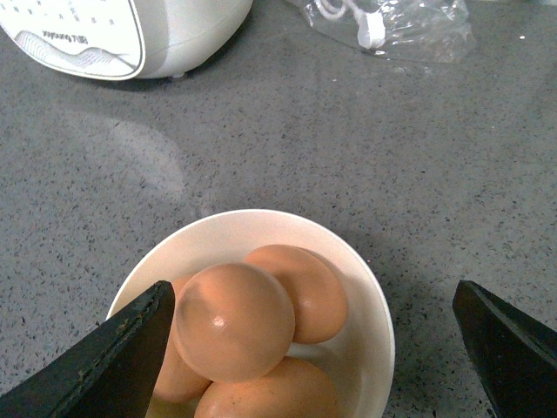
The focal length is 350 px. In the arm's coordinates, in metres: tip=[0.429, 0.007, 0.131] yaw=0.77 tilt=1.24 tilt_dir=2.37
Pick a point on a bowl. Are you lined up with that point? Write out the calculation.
Bowl: at (224, 237)
Where the gripper would land, going straight down: (305, 355)
Gap right in the picture: about -0.038 m
Gap up in the picture: about 0.055 m
Picture right, in the arm's axes = (cos(yaw), sin(yaw)) = (cos(0.77), sin(0.77)) = (0.718, 0.696)
Picture up, in the arm's axes = (-sin(yaw), cos(yaw)) = (-0.696, 0.718)
Move = gap right * picture right + gap up * picture up = -0.038 * (0.718, 0.696) + 0.055 * (-0.696, 0.718) = (-0.066, 0.013) m
New position = tip + move = (0.429, 0.007) + (-0.066, 0.013) = (0.363, 0.020) m
Distance to move = sqrt((-0.066)^2 + 0.013^2) = 0.067 m
Lined up (within 0.02 m)? 0.067 >= 0.02, so no
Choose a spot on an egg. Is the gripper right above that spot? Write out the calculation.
Egg: at (314, 287)
Where the gripper would land, going straight down: (305, 355)
Gap right in the picture: about 0.005 m
Gap up in the picture: about 0.027 m
Picture right, in the arm's axes = (cos(yaw), sin(yaw)) = (cos(0.77), sin(0.77)) = (0.718, 0.696)
Picture up, in the arm's axes = (-sin(yaw), cos(yaw)) = (-0.696, 0.718)
Move = gap right * picture right + gap up * picture up = 0.005 * (0.718, 0.696) + 0.027 * (-0.696, 0.718) = (-0.015, 0.023) m
New position = tip + move = (0.429, 0.007) + (-0.015, 0.023) = (0.414, 0.030) m
Distance to move = sqrt((-0.015)^2 + 0.023^2) = 0.027 m
Lined up (within 0.02 m)? 0.027 >= 0.02, so no
